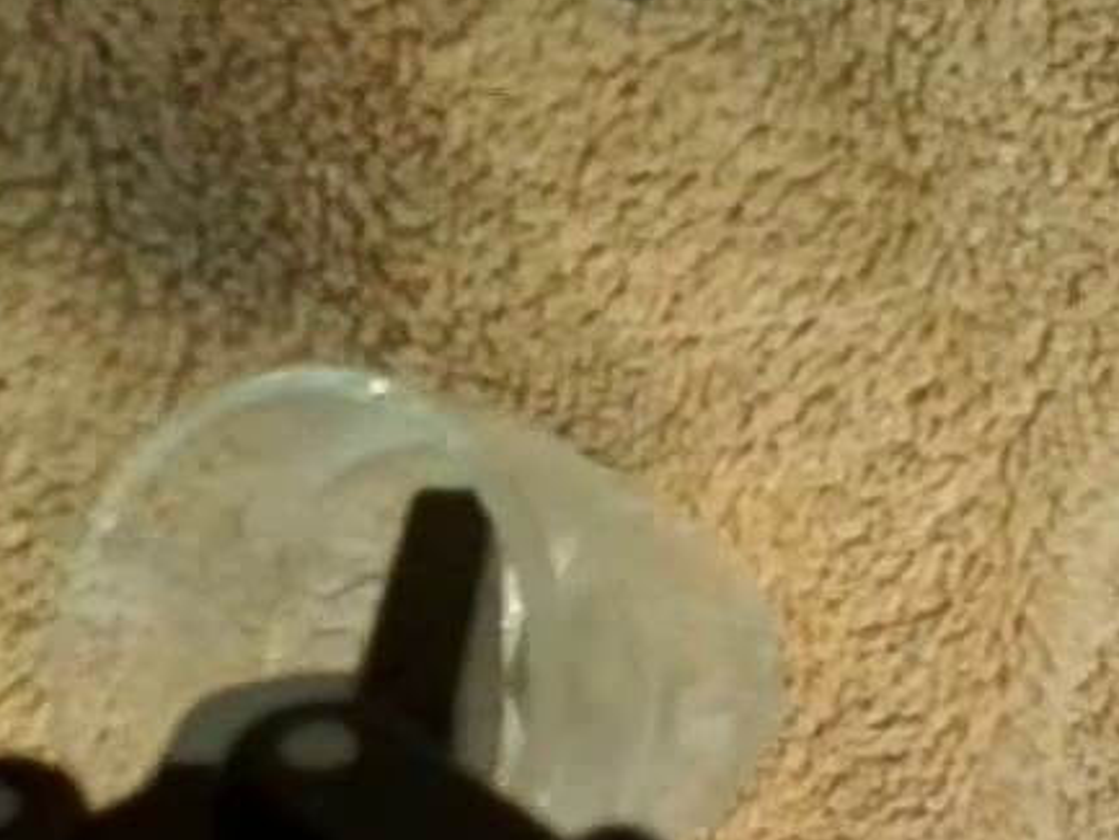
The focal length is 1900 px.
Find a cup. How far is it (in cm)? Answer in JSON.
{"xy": [662, 675], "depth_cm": 21.5}
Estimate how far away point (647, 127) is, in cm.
20.1
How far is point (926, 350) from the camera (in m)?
0.22
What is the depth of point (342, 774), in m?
0.11
